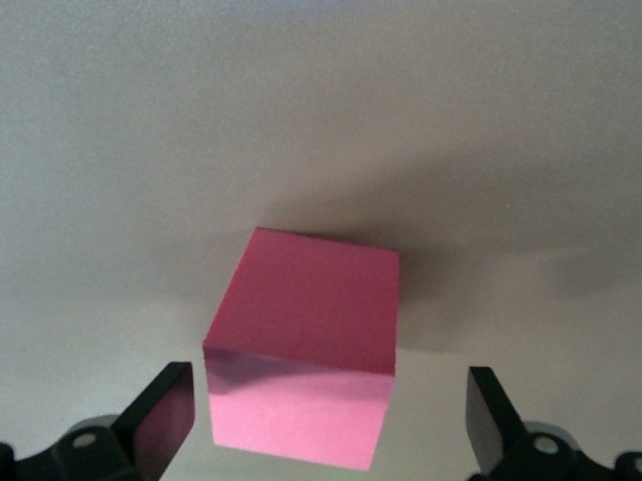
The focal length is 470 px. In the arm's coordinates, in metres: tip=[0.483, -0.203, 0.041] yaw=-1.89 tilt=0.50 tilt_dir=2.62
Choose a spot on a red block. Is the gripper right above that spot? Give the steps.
Red block: pixel (301, 340)
Where the gripper would land: (330, 389)
Gap right in the picture ≈ -0.007 m
Gap up in the picture ≈ 0.028 m
Picture right, in the arm's axes = (cos(yaw), sin(yaw)) = (cos(-1.89), sin(-1.89)) = (-0.314, -0.949)
Picture up, in the arm's axes = (-sin(yaw), cos(yaw)) = (0.949, -0.314)
Move = gap right * picture right + gap up * picture up = -0.007 * (-0.314, -0.949) + 0.028 * (0.949, -0.314) = (0.029, -0.002) m
Target = tip + move = (0.483, -0.203) + (0.029, -0.002) = (0.512, -0.205) m
Distance to move = sqrt(0.029^2 + (-0.002)^2) = 0.029 m
Lined up (within 0.02 m)? 0.029 >= 0.02, so no
